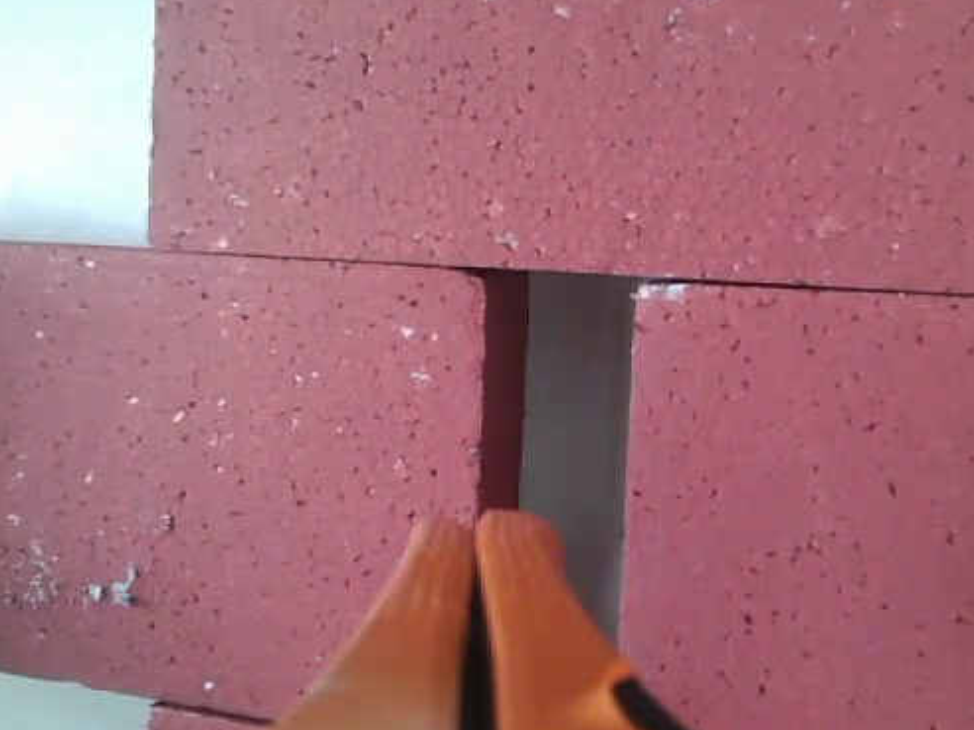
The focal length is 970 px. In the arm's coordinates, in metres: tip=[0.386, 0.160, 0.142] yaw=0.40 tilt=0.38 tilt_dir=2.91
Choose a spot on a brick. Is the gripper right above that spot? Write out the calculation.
Brick: pixel (872, 564)
Spot straight below the gripper: (623, 409)
Offset right in the image: about 0.055 m
Offset up in the image: about -0.030 m
Image right, in the arm's axes = (cos(yaw), sin(yaw)) = (cos(0.40), sin(0.40)) = (0.921, 0.389)
Image up, in the arm's axes = (-sin(yaw), cos(yaw)) = (-0.389, 0.921)
Move = offset right * image right + offset up * image up = 0.055 * (0.921, 0.389) + (-0.030) * (-0.389, 0.921) = (0.062, -0.006) m
New position = tip + move = (0.386, 0.160) + (0.062, -0.006) = (0.448, 0.154) m
Distance to move = sqrt(0.062^2 + (-0.006)^2) = 0.062 m
Lined up (within 0.02 m)? 0.062 >= 0.02, so no
